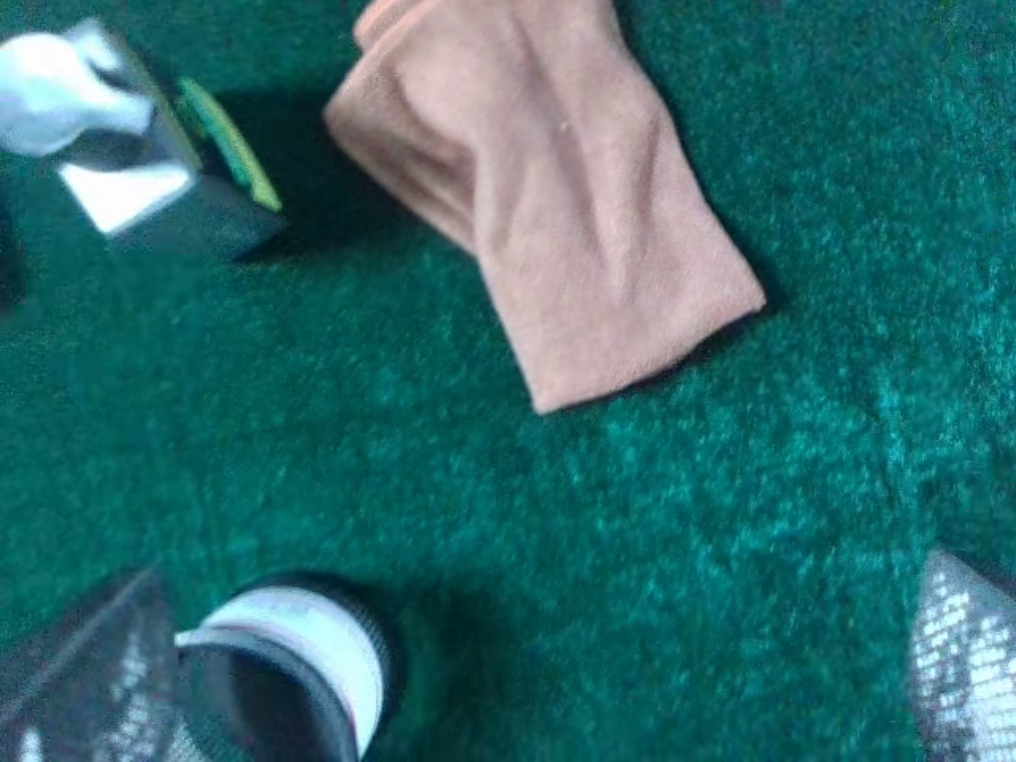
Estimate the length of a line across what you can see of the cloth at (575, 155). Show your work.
Actual size ~ 9.8 cm
Opposite edges: (438, 228), (665, 109)
Apparent size = sqrt((665 - 438)**2 + (228 - 109)**2) = 256 px
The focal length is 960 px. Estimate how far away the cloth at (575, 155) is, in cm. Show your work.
Depth = focal length * actual size / apparent size = 960 * 9.8 / 256 = 36.8 cm
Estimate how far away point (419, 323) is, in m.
0.39
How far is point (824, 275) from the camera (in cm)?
38.5
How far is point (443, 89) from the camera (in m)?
0.35
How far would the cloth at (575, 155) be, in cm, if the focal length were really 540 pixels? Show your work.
Depth = focal length * actual size / apparent size = 540 * 9.8 / 256 = 20.7 cm
